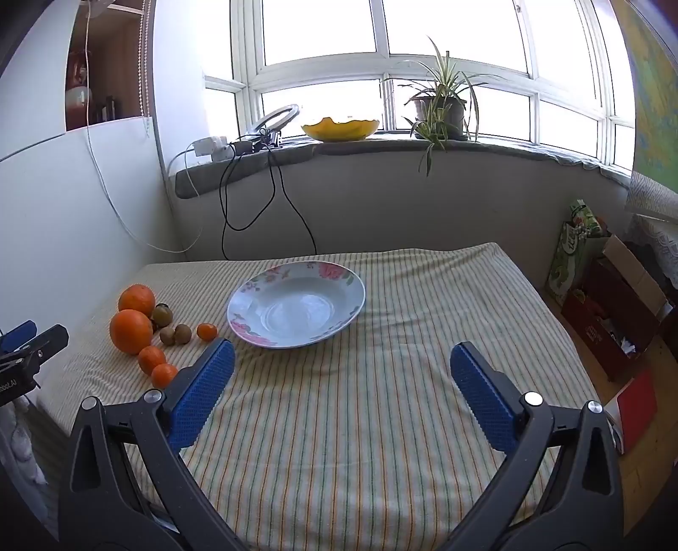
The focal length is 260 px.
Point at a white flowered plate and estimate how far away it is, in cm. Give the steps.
Location: (293, 304)
Endpoints: (227, 318), (365, 290)
Apparent size = sqrt((365 - 227)^2 + (318 - 290)^2) = 141 px
Physical size ≈ 17.6 cm
Distance = focal length * physical size / apparent size = 260 * 17.6 / 141 = 32.5 cm
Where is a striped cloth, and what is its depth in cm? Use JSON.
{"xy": [349, 441], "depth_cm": 18.4}
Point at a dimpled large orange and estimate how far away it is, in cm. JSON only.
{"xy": [130, 329], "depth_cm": 26.1}
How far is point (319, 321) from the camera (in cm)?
32.1
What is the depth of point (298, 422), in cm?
20.3
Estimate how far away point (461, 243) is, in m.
0.642
